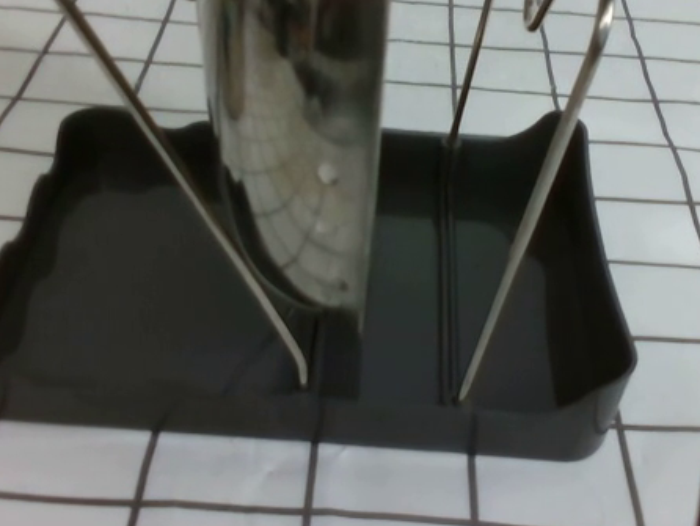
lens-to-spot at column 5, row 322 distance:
33.4 centimeters.
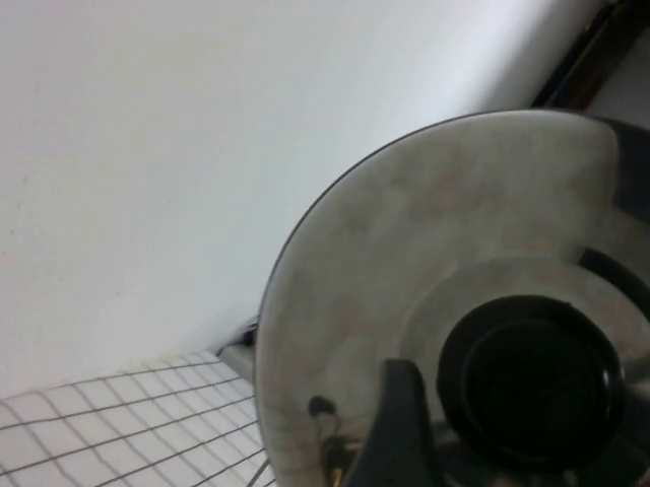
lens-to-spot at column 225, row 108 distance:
51.2 centimeters.
